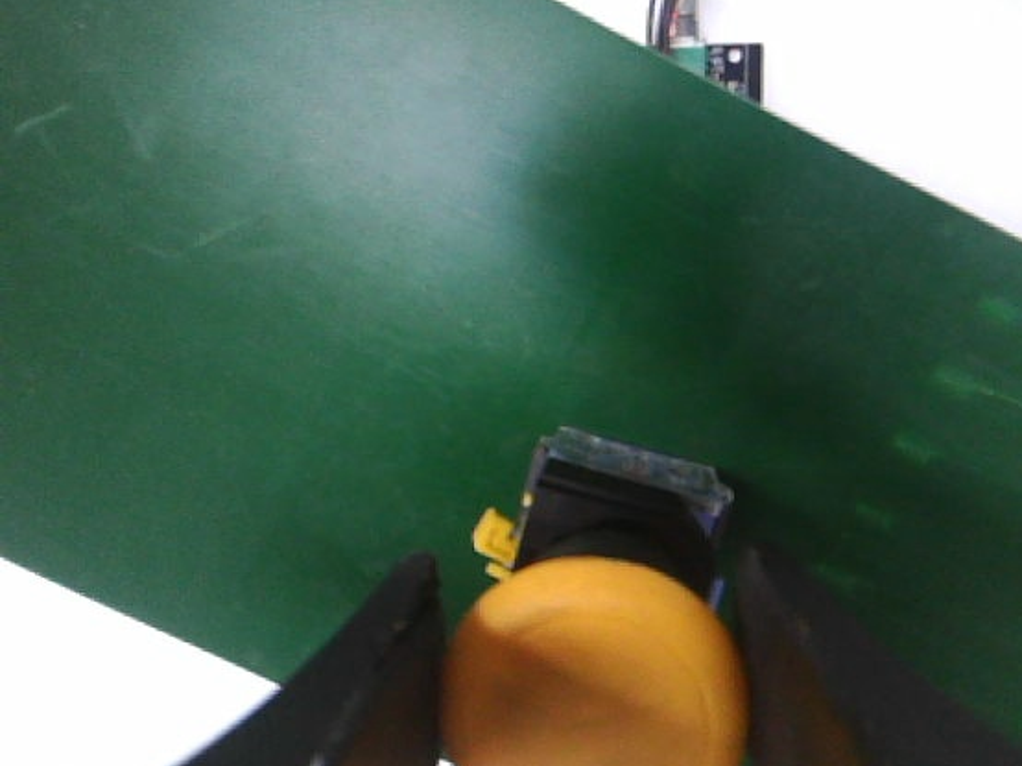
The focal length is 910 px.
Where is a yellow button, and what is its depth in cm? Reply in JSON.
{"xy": [596, 682], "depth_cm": 10.4}
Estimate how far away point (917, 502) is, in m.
0.179
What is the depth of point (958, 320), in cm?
17.1
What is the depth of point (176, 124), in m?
0.172
